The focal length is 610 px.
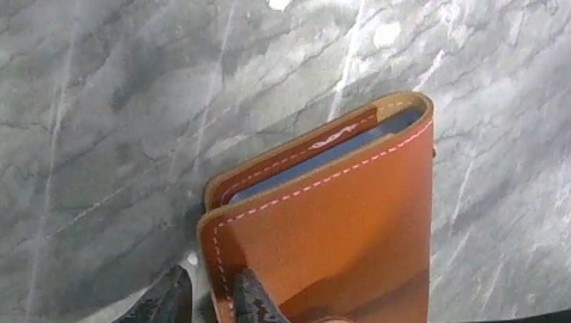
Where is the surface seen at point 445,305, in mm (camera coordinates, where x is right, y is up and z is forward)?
(65, -59, 250)

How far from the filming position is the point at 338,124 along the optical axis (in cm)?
16.5

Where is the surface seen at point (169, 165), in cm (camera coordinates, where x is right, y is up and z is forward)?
(-2.8, -0.1, 14.1)

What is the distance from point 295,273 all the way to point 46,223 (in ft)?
0.210

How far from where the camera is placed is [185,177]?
145 mm

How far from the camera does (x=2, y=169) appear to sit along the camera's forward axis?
0.116m

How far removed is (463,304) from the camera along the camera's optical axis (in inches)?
10.24

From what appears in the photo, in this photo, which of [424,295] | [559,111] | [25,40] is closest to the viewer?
[25,40]

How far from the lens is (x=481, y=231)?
24.5cm

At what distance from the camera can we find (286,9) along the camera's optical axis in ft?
0.481

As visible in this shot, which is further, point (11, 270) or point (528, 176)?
point (528, 176)

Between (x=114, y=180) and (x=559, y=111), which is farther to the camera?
(x=559, y=111)

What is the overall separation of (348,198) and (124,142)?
0.060 m

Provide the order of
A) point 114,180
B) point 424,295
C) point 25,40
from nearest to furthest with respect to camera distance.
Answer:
point 25,40 → point 114,180 → point 424,295

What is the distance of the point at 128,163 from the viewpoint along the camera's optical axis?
5.26 inches

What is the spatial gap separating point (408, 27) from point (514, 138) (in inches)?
3.24

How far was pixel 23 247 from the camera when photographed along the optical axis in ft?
0.408

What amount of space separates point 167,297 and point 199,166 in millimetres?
39

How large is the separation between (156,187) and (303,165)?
0.039 metres

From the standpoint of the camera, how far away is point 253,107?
0.151m

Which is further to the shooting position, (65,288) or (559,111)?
(559,111)

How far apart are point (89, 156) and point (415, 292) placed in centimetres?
11.3

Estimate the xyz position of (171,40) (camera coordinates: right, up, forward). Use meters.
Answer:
(-0.025, 0.026, 0.130)
